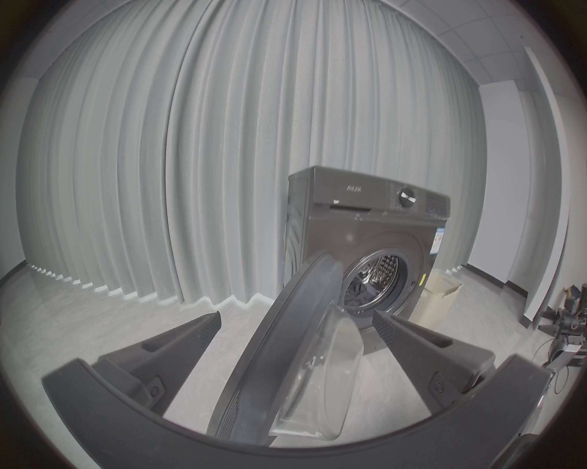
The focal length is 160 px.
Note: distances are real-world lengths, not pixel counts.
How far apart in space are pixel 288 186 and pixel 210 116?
0.57 metres

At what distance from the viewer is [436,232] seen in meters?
0.48

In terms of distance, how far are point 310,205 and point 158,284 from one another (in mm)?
1124

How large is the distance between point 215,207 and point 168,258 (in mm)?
420

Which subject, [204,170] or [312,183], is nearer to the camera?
[312,183]

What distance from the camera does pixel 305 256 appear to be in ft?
1.39

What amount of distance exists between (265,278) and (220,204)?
0.55 metres

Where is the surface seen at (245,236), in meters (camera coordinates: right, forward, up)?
(-0.277, 0.899, -0.011)

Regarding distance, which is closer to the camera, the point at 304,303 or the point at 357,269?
the point at 304,303

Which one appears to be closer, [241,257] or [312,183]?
[312,183]

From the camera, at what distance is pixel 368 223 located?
416 millimetres

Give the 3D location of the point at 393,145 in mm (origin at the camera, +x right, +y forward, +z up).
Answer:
(692, 891, 617)

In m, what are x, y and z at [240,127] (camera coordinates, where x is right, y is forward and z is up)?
(-0.265, 0.695, 0.546)

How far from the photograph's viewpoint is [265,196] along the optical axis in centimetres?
85.9

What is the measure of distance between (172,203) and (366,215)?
91.3cm

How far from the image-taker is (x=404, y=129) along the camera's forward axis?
34.02 inches

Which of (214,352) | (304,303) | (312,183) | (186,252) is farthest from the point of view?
(186,252)

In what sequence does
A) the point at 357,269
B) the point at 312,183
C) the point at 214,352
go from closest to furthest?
the point at 312,183
the point at 357,269
the point at 214,352

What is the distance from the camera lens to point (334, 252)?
430 millimetres

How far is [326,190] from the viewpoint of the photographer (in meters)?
0.37

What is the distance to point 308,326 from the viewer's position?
136 millimetres

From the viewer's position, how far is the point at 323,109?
2.456 ft

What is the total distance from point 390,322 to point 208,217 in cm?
93.6
